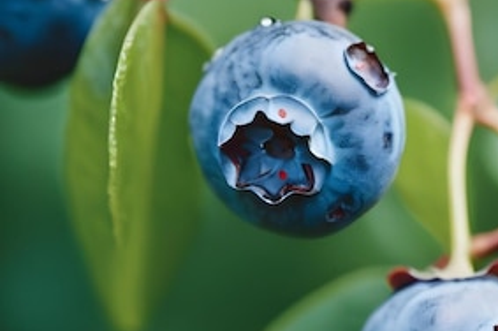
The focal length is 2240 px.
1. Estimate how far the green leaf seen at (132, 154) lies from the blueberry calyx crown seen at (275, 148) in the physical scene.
1.5 centimeters.
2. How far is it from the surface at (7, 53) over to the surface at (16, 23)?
0.3 centimeters.
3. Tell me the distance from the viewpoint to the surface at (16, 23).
17.5 centimeters.
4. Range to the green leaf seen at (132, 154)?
16.1 centimeters.
